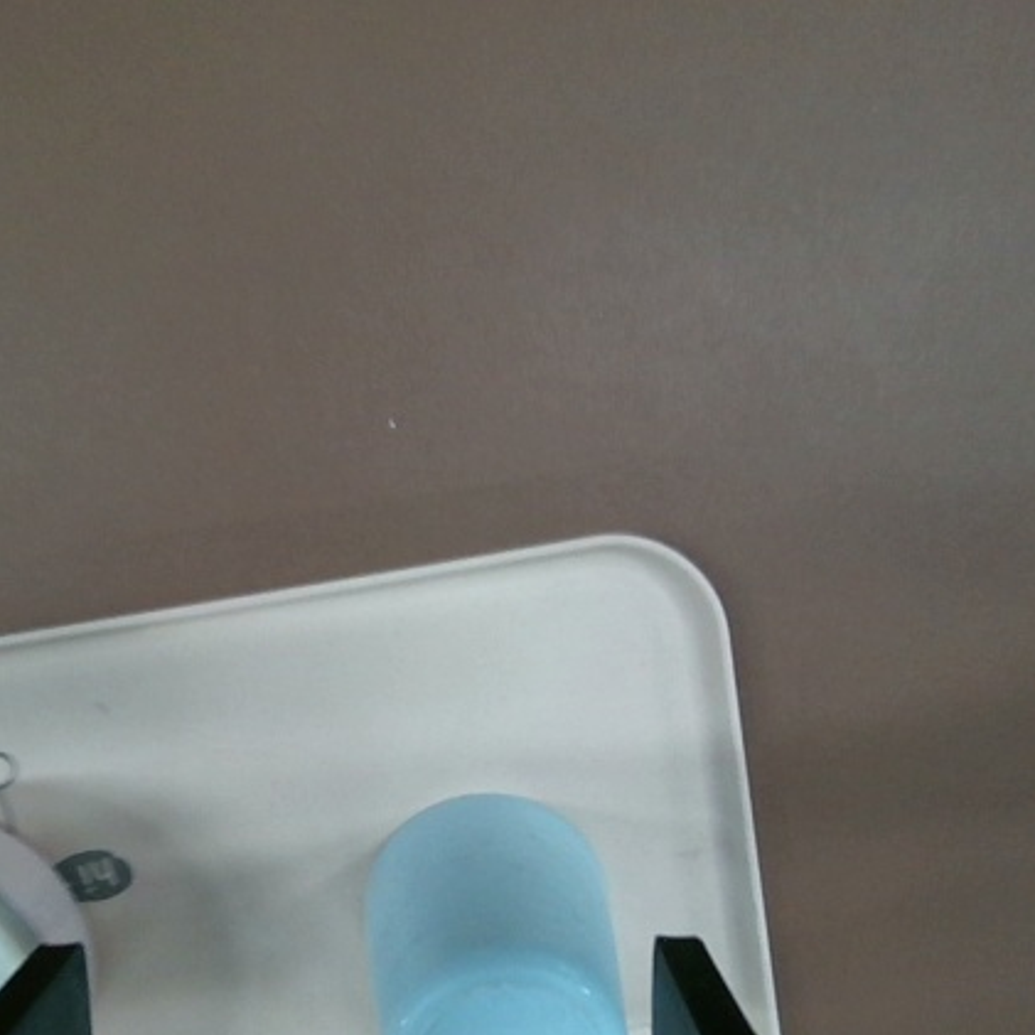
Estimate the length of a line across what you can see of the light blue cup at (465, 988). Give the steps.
True span: about 5.9 cm
Edges: (373, 1000), (617, 971)
Apparent span = sqrt((617 - 373)^2 + (1000 - 971)^2) = 246 px
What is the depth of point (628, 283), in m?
0.274
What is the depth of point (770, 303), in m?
0.276
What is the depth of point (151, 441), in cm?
27.7
